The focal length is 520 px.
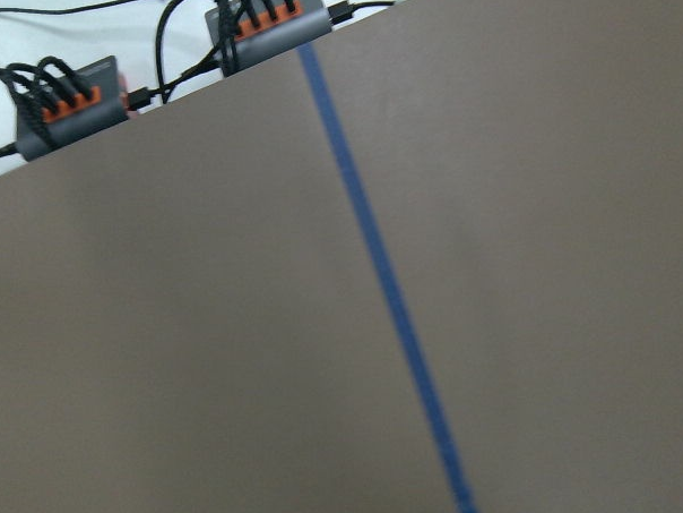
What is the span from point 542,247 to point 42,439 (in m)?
0.315

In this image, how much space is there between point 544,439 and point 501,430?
0.075 feet

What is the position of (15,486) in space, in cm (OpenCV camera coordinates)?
(-19.5, 13.7, 30.9)

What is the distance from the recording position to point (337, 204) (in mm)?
311

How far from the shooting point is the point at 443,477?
0.938 feet

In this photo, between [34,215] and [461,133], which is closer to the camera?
[461,133]

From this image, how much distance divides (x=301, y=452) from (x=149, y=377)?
0.100m

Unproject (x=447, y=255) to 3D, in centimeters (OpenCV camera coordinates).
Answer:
(6.1, -0.1, 30.1)

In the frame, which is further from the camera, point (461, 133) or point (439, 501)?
point (461, 133)

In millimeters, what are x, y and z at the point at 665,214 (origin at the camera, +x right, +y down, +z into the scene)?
(180, -23, 291)

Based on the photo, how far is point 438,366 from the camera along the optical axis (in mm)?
294

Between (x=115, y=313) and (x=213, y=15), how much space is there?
0.825 feet

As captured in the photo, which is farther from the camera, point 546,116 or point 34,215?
point 34,215

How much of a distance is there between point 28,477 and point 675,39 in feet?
1.504

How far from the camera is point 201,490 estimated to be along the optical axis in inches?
11.72

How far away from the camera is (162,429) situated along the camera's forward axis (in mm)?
304

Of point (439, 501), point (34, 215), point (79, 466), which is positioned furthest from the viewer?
point (34, 215)

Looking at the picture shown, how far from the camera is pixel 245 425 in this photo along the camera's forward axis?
11.82 inches

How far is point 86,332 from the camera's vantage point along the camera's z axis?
0.318 m

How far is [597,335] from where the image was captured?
287 millimetres

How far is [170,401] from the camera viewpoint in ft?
1.005

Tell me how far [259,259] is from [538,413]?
0.588 ft

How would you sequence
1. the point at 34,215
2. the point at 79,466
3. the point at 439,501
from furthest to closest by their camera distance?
the point at 34,215 > the point at 79,466 > the point at 439,501
